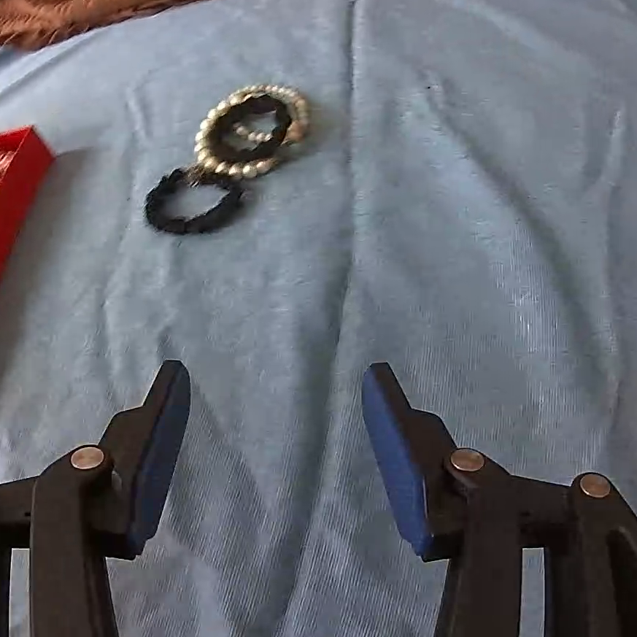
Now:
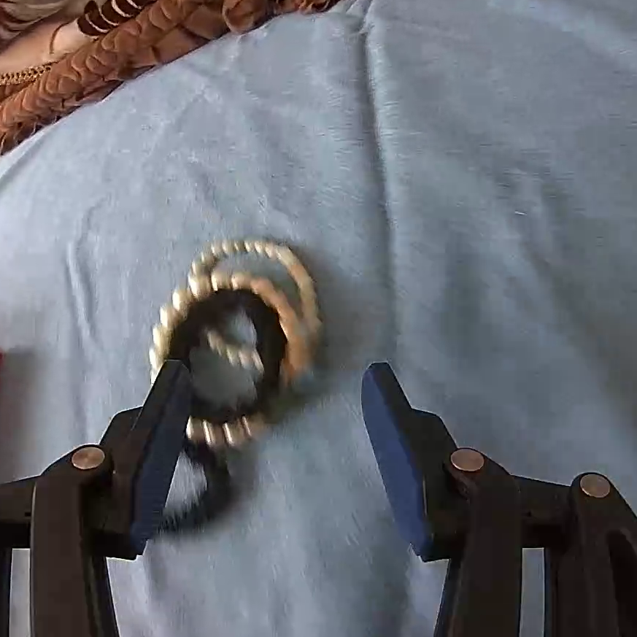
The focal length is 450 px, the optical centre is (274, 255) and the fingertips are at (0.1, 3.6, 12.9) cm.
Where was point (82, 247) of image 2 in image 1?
[141, 91]
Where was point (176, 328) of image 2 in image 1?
[217, 120]
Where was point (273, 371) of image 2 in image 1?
[278, 140]
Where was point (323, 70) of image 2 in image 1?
[325, 15]
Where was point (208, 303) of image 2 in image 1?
[240, 107]
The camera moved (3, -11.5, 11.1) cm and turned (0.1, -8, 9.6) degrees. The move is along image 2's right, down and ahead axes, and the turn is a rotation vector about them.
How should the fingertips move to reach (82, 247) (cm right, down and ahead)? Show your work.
In image 1: (141, 91)
Lens distortion: too large to triangulate
Estimated depth ≈ 24.7 cm
Right of the camera ≈ -11.2 cm
Down from the camera ≈ -0.5 cm
From the fingertips = (right, down, depth) - fingertips = (-11.2, -0.5, 24.7) - (0.1, 3.6, 12.9) = (-11.3, -4.1, 11.8) cm
Would closing now pinch that exact spot? no
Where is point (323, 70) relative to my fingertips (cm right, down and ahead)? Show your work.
In image 1: (325, 15)
Lens distortion: too large to triangulate
Estimated depth ≈ 23.1 cm
Right of the camera ≈ 2.7 cm
Down from the camera ≈ -10.2 cm
From the fingertips = (right, down, depth) - fingertips = (2.7, -10.2, 23.1) - (0.1, 3.6, 12.9) = (2.6, -13.8, 10.2) cm
Would closing now pinch that exact spot? no
